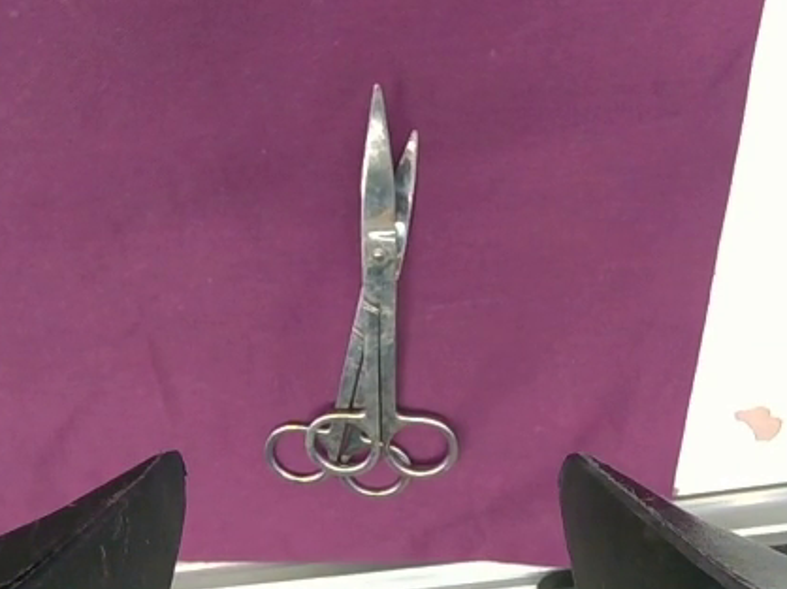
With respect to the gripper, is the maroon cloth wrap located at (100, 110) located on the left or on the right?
left

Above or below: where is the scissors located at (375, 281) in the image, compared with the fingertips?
above

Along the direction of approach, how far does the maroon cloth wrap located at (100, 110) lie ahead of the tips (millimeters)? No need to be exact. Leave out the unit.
110

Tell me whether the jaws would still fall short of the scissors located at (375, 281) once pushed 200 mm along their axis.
no

